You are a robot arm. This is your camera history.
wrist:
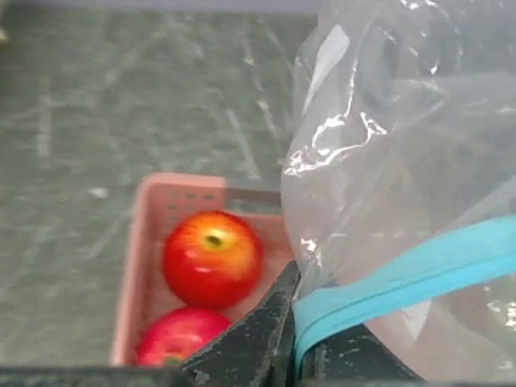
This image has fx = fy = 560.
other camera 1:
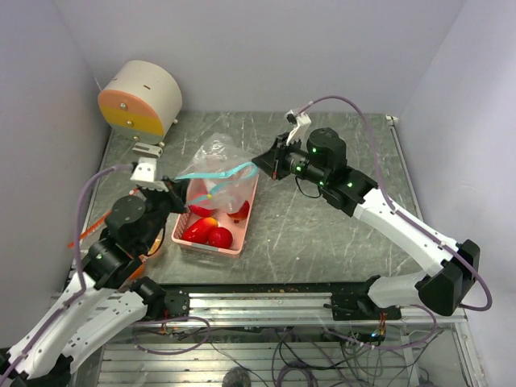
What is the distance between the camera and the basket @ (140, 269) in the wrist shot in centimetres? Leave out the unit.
41.9
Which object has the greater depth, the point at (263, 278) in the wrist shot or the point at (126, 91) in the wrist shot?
point at (126, 91) in the wrist shot
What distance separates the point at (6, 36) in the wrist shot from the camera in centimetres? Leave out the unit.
63.3
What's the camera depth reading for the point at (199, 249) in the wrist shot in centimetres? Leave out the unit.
42.5
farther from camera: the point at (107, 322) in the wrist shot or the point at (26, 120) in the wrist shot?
point at (26, 120) in the wrist shot
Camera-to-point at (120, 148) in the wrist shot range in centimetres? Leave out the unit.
56.5
